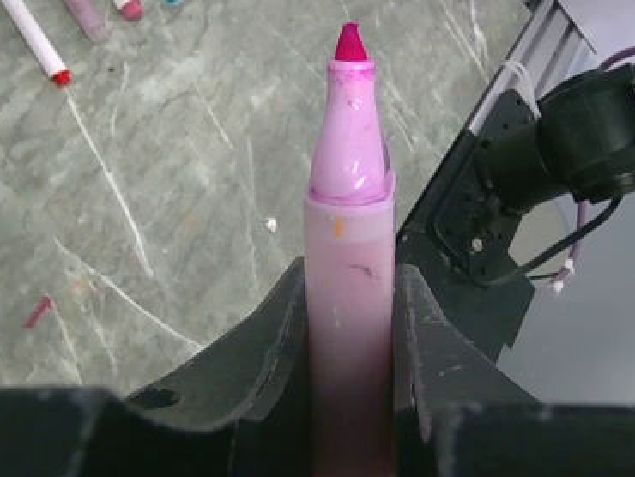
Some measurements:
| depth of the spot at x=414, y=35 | 53.9 cm. |
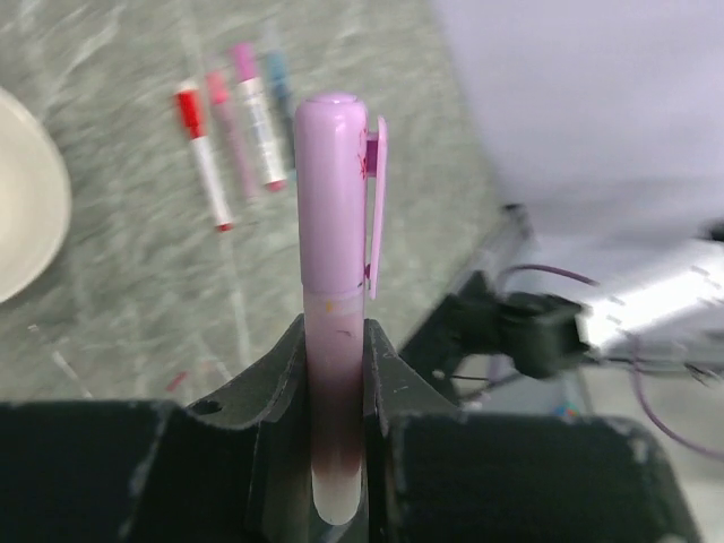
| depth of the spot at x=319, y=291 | 9.4 cm. |
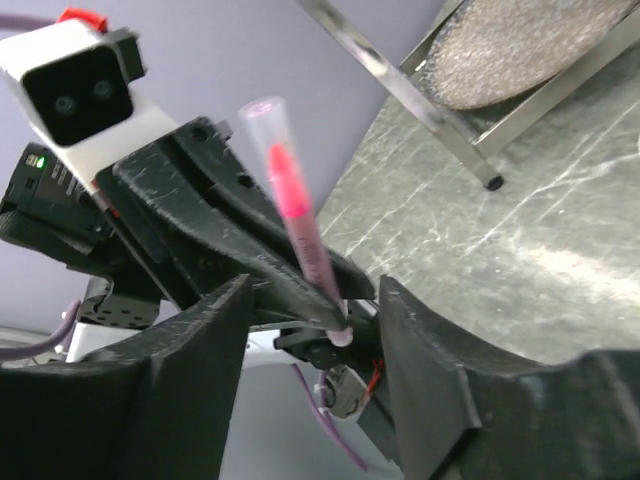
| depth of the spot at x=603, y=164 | 40.0 cm. |
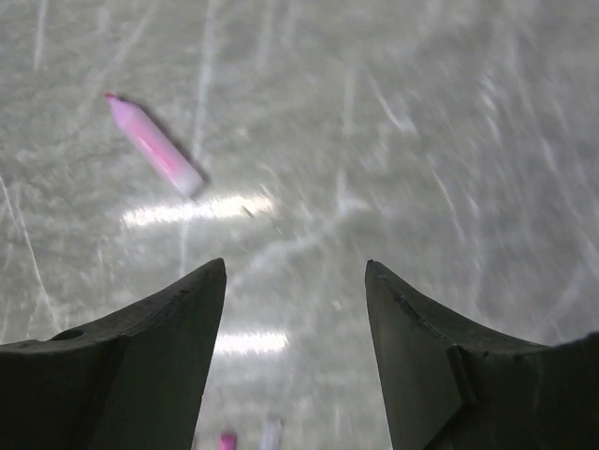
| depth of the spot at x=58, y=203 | 30.8 cm. |
